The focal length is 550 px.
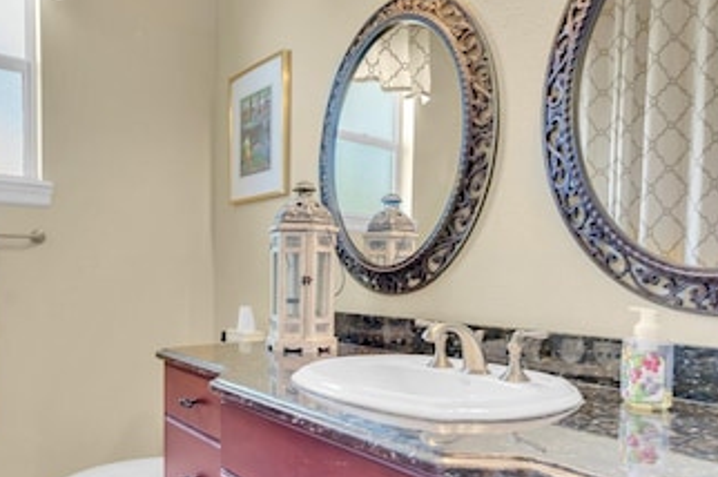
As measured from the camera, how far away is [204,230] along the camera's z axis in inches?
97.1

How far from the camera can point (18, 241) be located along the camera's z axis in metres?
1.97

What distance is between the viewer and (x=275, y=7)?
216cm

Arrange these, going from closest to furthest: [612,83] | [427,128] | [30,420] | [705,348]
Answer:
[705,348] → [612,83] → [427,128] → [30,420]

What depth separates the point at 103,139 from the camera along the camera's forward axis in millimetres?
2201

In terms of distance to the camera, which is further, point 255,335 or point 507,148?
point 255,335

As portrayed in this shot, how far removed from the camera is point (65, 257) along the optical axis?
2081 mm

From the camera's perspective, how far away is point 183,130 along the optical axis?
2421 mm

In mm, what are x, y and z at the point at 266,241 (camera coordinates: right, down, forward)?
(-366, 25, 2135)

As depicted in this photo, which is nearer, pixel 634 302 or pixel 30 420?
pixel 634 302

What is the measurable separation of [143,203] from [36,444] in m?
1.03

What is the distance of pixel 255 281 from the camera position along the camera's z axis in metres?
2.18

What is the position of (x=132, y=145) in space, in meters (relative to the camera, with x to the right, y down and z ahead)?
(-0.94, -0.37, 2.28)

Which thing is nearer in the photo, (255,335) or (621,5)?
(621,5)

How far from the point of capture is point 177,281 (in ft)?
7.79

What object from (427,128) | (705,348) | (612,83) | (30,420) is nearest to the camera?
(705,348)

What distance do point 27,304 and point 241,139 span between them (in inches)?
40.9

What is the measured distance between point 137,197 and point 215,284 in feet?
1.62

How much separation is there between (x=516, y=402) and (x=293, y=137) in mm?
1414

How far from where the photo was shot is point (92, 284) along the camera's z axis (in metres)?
2.14

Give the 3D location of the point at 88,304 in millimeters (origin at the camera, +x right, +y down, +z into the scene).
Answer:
(-1083, 270, 2125)

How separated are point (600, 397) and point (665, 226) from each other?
13.3 inches

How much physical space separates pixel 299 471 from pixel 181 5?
85.1 inches
